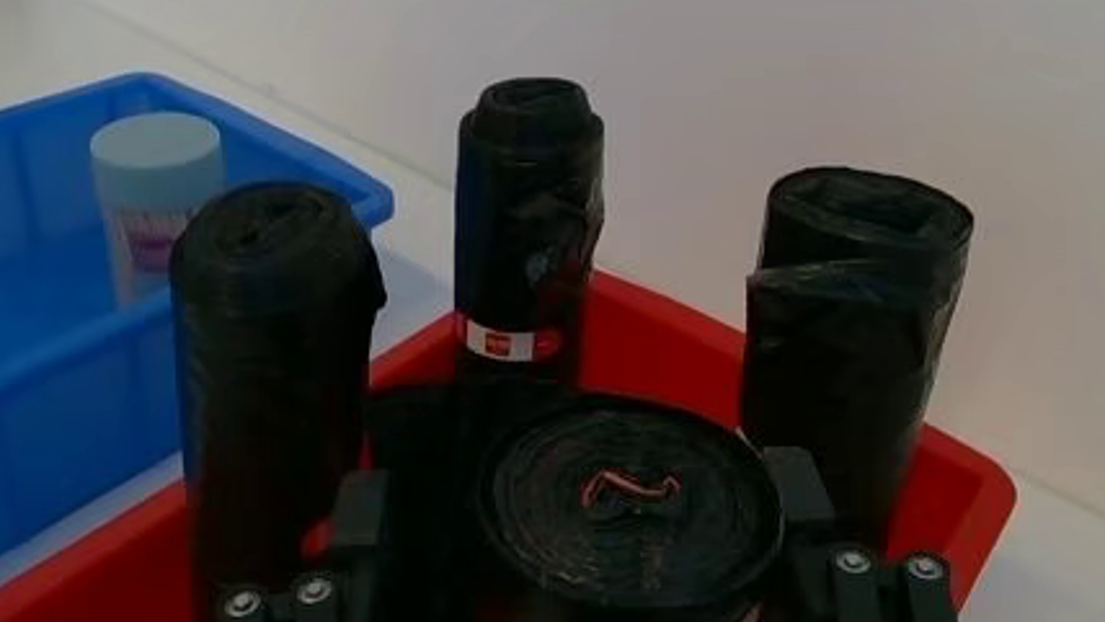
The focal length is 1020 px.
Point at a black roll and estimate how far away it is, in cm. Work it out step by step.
Pixel: (853, 292)
Endpoints: (747, 327), (932, 373)
Size in the image = √((932 - 747)² + (373 - 327)²) = 191 px
True size ≈ 4.4 cm
Depth = focal length · true size / size in the image = 1020 · 4.4 / 191 = 23.5 cm
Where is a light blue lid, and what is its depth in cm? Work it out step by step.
Pixel: (158, 163)
Endpoints: (94, 161), (220, 161)
Size in the image = 220 - 94 = 126 px
True size ≈ 4.7 cm
Depth = focal length · true size / size in the image = 1020 · 4.7 / 126 = 38.0 cm
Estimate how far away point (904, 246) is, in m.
0.222
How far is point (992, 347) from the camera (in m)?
0.393
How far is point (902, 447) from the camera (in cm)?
25.0
